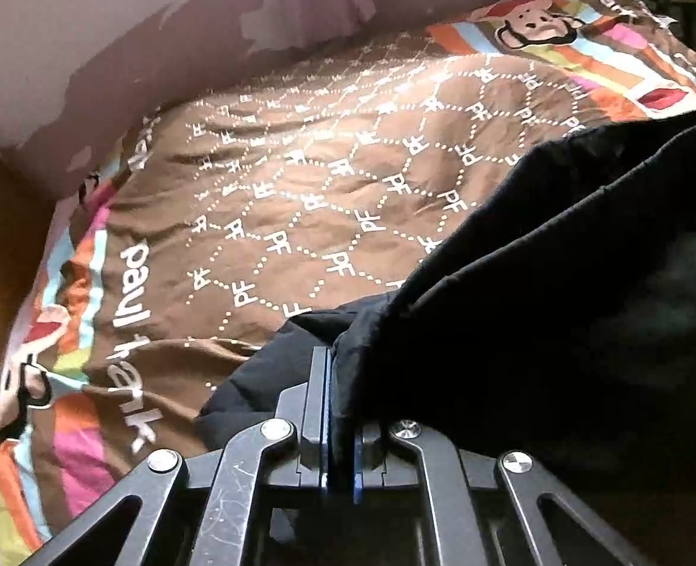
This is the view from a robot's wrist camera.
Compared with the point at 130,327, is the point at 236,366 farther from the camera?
nope
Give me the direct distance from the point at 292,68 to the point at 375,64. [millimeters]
about 240mm
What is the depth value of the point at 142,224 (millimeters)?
about 541mm
